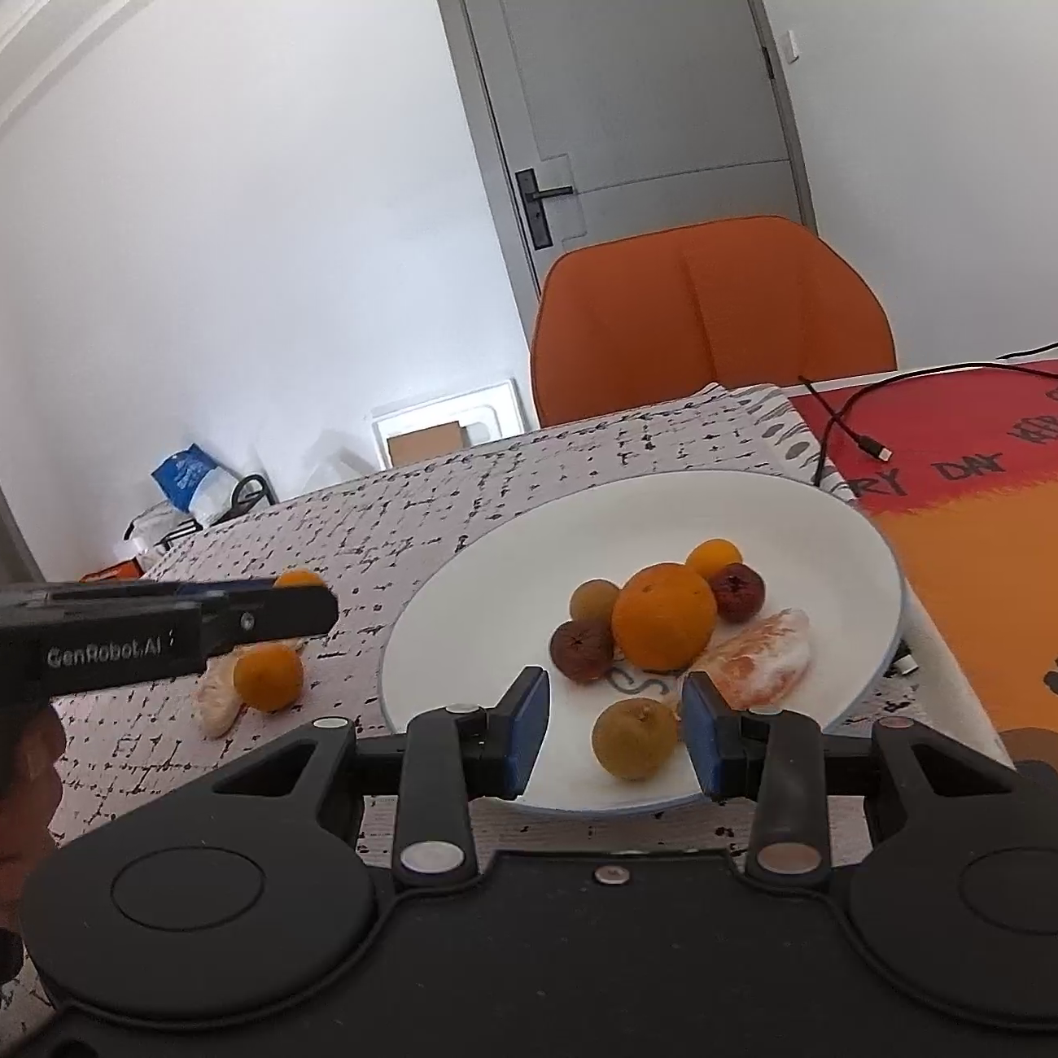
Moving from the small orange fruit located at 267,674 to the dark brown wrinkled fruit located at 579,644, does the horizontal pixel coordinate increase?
yes
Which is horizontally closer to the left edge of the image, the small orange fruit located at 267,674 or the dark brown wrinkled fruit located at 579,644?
the small orange fruit
